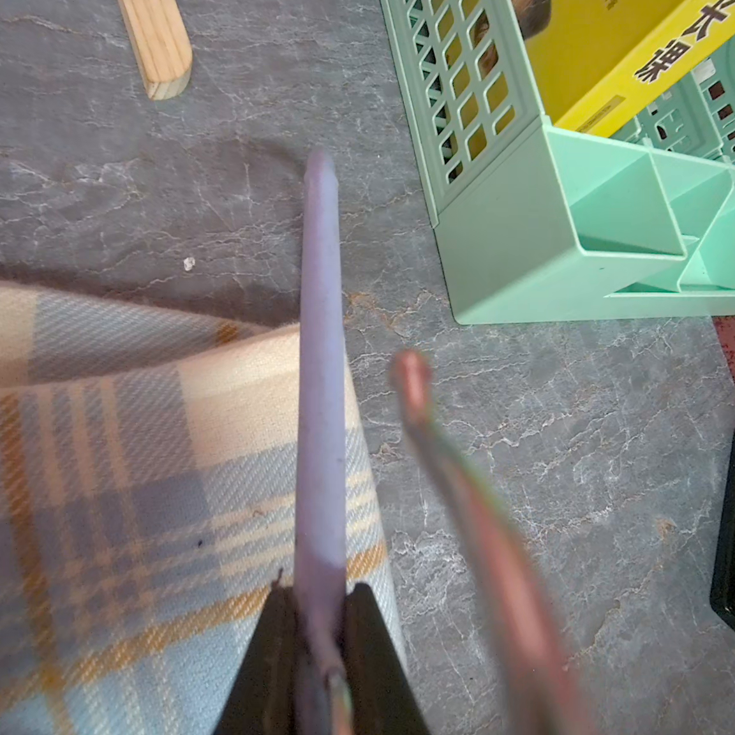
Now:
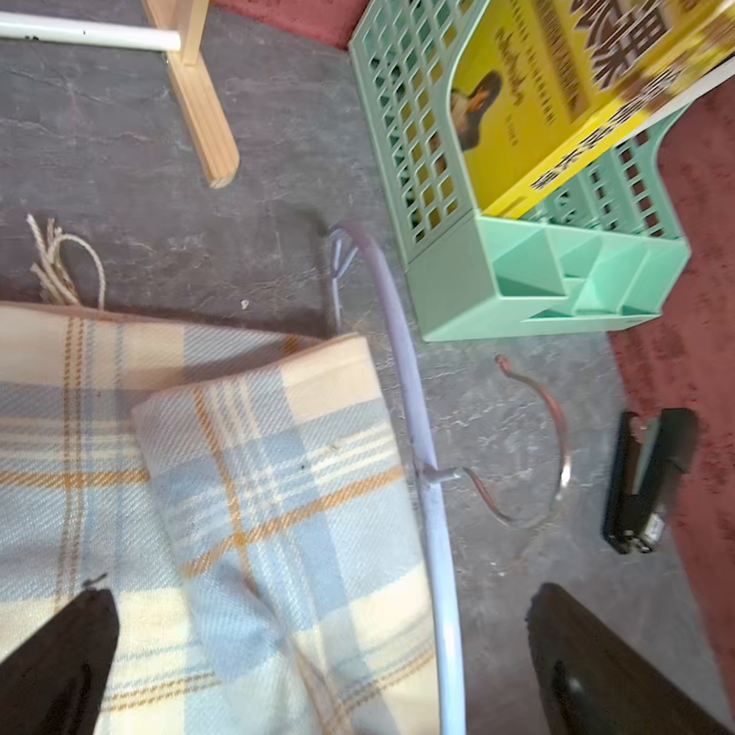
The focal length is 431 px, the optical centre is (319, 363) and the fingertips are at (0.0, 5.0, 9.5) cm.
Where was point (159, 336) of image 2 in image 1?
out of view
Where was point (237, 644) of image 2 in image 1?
out of view
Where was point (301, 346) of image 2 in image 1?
[238, 336]
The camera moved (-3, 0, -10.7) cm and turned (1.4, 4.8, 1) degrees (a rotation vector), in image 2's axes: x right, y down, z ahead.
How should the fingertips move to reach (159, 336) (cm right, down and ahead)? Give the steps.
In image 1: out of view, so can't triangulate
Estimated depth ≈ 25.9 cm
Right of the camera = (x − centre x) × depth / focal length = (159 − 319) × 25.9 / 431 = -9.6 cm
Down from the camera = (y − centre y) × depth / focal length = (336 − 363) × 25.9 / 431 = -1.6 cm
From the fingertips = (right, down, depth) − fingertips = (-9.6, -1.6, 25.9) − (0.0, 5.0, 9.5) = (-9.6, -6.6, 16.4) cm
Between the fingers? no
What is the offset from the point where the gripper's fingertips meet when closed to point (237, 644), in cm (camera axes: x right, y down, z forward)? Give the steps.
In image 1: out of view, so can't triangulate
Estimated depth ≈ 22.9 cm
Right of the camera ≈ -4.4 cm
Down from the camera ≈ 14.0 cm
From the fingertips = (right, down, depth) − fingertips = (-4.4, 14.0, 22.9) − (0.0, 5.0, 9.5) = (-4.4, 9.0, 13.4) cm
Between the fingers? no
